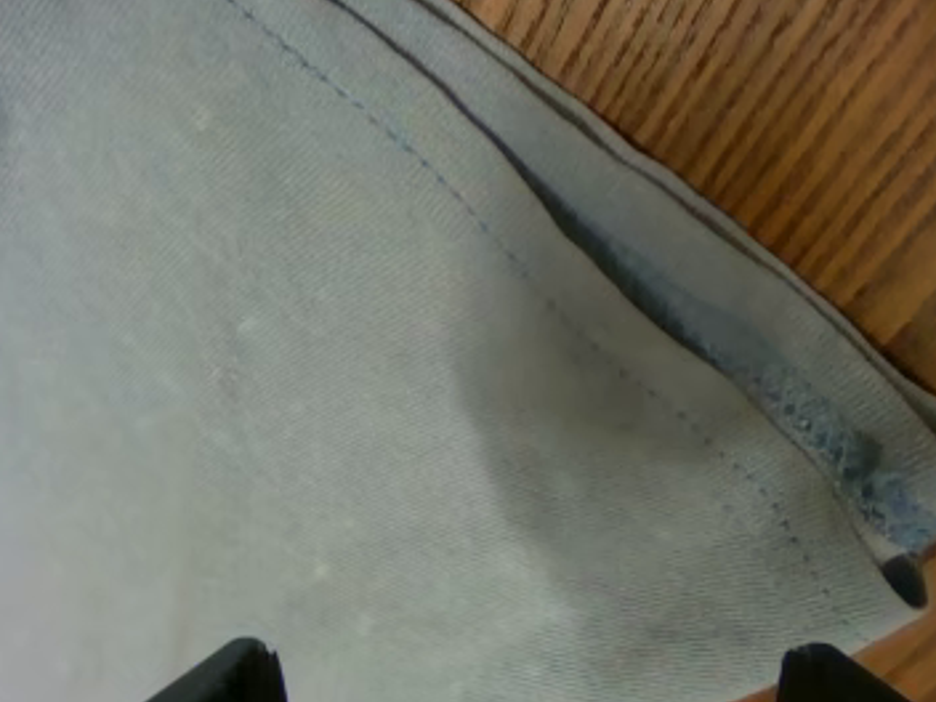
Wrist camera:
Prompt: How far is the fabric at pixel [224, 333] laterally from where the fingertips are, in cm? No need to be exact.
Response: left 5 cm

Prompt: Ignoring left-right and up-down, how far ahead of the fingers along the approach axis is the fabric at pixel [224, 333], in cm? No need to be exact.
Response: 6 cm

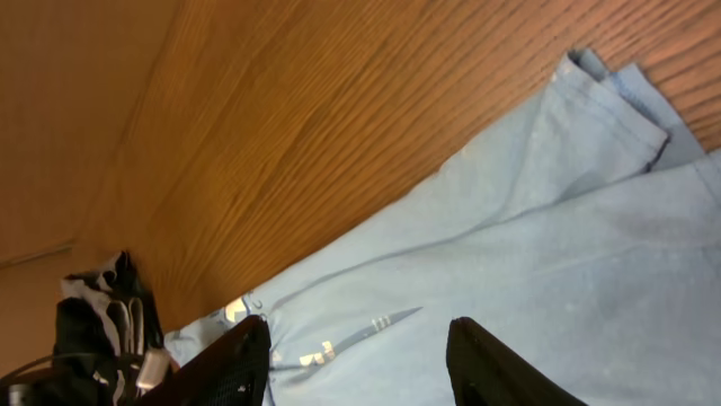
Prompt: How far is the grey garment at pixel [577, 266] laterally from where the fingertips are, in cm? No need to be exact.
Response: right 14 cm

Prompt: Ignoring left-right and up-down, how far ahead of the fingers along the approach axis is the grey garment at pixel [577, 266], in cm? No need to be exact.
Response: 12 cm

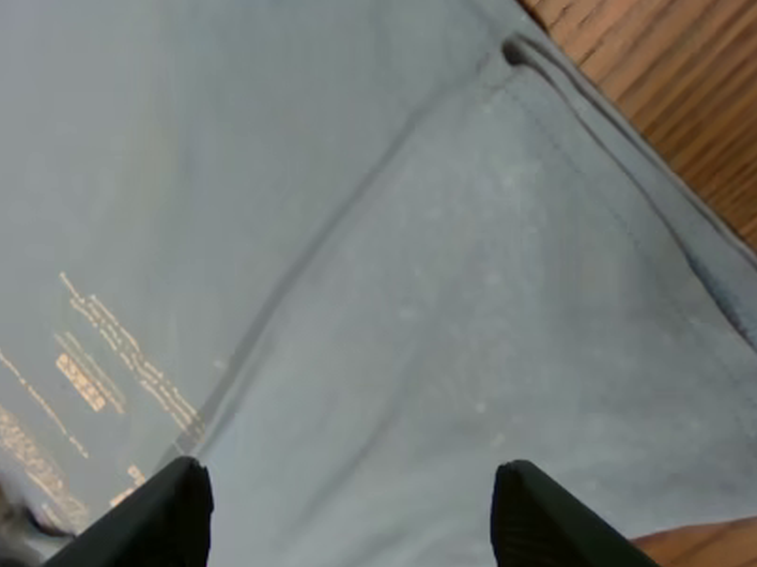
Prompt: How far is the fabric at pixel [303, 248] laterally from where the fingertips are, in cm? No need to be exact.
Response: left 2 cm

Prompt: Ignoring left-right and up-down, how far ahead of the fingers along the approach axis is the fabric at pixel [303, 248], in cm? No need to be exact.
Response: 15 cm

